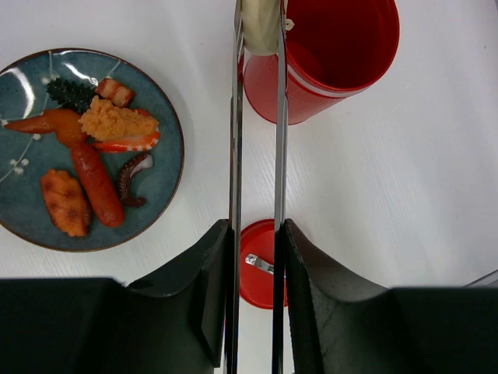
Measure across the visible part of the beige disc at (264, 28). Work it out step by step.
True size ≈ 1.9 cm
Edge pixels: (242, 28), (278, 28)
Size in the image = 278 - 242 = 36 px
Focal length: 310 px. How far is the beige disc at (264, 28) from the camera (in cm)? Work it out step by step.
Distance from the camera = focal length * true size / size in the image = 310 * 1.9 / 36 = 16.4 cm
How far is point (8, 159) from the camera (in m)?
0.31
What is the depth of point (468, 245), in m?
0.44
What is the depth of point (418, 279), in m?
0.42
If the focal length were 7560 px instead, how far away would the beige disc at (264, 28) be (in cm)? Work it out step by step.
Distance from the camera = focal length * true size / size in the image = 7560 * 1.9 / 36 = 399.0 cm
